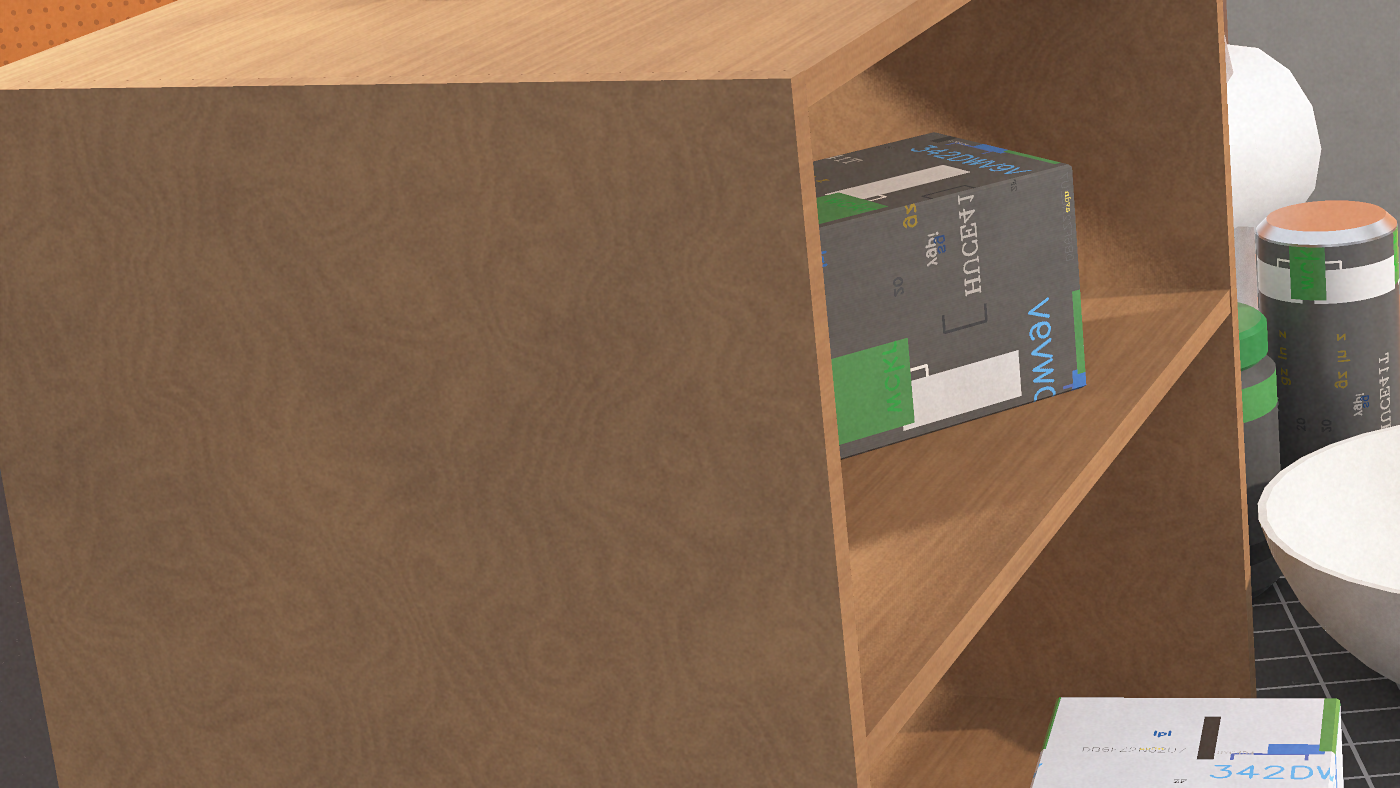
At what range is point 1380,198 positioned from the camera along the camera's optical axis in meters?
3.514

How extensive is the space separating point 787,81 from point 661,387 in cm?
7.7

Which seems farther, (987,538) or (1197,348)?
(1197,348)

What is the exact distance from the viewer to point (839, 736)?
0.655 m

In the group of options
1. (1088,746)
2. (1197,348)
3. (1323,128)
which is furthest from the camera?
(1323,128)

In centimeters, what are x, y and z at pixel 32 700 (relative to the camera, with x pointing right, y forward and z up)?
(-69.3, 307.3, -31.8)

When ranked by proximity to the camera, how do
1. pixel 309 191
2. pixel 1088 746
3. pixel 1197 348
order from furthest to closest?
pixel 1197 348, pixel 1088 746, pixel 309 191

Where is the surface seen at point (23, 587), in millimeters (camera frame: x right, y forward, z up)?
(-168, 733, -48)

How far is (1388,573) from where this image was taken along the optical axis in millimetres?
1087

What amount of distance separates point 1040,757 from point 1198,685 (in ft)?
0.986

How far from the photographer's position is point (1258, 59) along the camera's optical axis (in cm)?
130.0

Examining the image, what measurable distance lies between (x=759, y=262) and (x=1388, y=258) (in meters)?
0.555

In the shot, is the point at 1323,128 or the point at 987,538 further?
the point at 1323,128

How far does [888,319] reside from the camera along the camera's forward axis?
0.840m

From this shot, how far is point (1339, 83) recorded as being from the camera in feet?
11.392

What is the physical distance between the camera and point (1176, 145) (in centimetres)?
95.6

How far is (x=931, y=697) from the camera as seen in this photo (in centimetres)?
105.3

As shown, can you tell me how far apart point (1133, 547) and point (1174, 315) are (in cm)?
10.0

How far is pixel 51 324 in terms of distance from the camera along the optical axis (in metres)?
0.704

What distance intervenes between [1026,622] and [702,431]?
0.411 meters

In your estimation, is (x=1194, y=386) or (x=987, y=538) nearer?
(x=987, y=538)

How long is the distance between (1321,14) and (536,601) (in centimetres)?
291.7

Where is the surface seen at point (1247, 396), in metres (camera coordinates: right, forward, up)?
(0.203, 1.097, -0.001)
